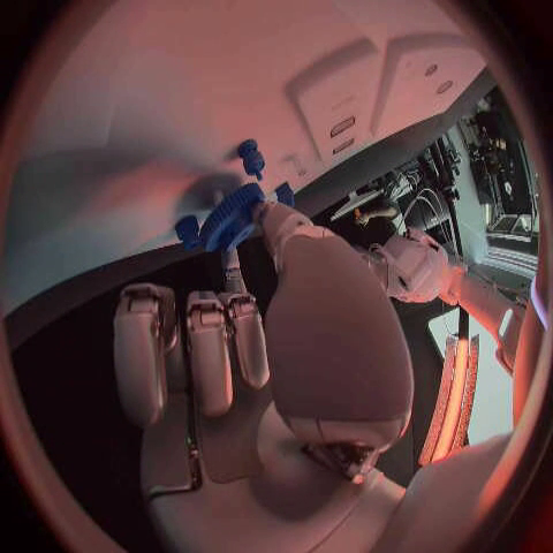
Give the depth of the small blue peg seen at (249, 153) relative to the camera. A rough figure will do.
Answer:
9 centimeters
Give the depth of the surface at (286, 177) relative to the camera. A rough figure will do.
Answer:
16 centimeters
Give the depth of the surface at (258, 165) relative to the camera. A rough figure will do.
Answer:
9 centimeters
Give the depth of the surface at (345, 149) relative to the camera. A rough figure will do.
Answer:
13 centimeters
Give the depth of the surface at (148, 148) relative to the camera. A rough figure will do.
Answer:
5 centimeters
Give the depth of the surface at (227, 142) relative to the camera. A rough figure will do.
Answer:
8 centimeters
